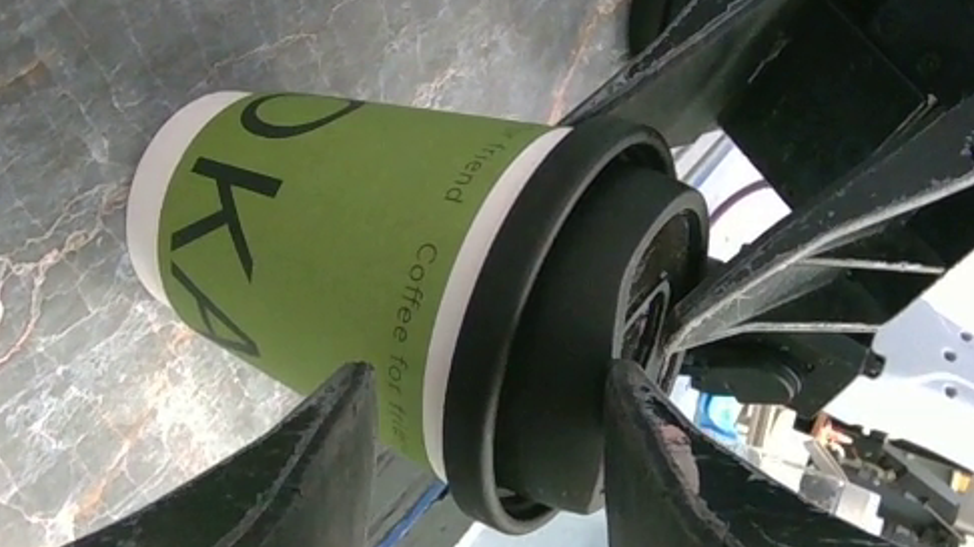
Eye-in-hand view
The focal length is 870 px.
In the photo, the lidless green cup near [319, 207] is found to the left of the gripper.
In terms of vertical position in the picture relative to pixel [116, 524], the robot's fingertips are further up.
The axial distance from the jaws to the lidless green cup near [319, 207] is 3.9 cm.
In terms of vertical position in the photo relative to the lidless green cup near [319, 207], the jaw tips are further down.
